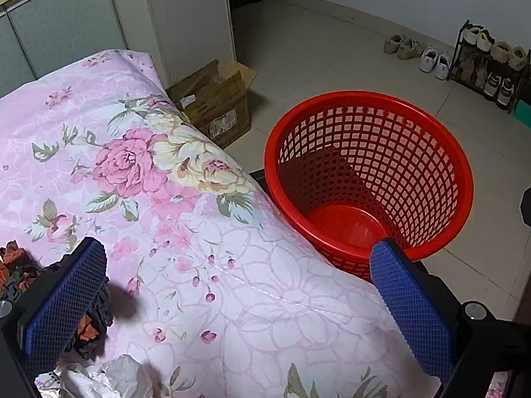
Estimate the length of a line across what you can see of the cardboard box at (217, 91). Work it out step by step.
Actual size ≈ 30.0 cm
Edges: (200, 69), (248, 130)
Apparent size = sqrt((248 - 200)^2 + (130 - 69)^2) = 78 px
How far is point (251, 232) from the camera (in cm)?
22.1
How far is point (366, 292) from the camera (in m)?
0.193
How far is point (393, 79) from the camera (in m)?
1.461
